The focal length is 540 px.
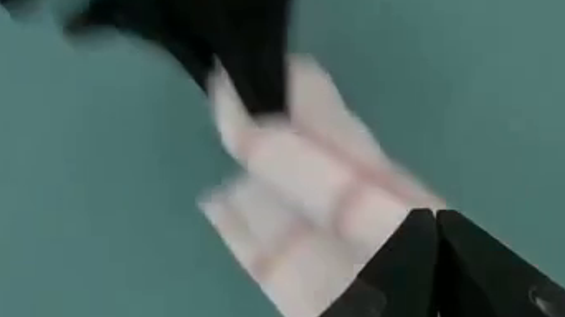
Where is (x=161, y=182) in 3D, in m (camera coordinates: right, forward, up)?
(-0.062, 0.300, -0.012)

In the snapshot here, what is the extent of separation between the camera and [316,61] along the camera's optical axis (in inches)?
12.08

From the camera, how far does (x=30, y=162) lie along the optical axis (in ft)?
1.102

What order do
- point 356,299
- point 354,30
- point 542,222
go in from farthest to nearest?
point 354,30 → point 542,222 → point 356,299

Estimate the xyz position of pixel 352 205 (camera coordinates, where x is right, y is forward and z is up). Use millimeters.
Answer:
(30, 225, -20)

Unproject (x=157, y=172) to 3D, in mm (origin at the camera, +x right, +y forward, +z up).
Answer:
(-65, 304, -7)

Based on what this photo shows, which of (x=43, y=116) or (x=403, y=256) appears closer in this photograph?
(x=403, y=256)

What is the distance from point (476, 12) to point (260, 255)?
0.179 metres

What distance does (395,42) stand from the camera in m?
0.297

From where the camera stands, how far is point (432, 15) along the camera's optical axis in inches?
11.78

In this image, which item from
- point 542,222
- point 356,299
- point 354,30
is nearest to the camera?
point 356,299

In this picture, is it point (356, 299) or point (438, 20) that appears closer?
point (356, 299)

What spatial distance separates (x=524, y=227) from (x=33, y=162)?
27.1 cm

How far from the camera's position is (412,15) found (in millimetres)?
304

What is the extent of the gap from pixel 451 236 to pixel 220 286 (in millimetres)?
187

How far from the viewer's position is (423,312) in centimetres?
6.4

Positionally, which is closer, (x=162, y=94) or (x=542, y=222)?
(x=542, y=222)

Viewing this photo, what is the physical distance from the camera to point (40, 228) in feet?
1.011

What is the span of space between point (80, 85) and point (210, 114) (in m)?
0.098

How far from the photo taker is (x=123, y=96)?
1.119ft

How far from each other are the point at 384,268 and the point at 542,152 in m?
0.195

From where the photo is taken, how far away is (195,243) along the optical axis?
27.5 cm

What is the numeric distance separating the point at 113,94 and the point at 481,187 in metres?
0.225
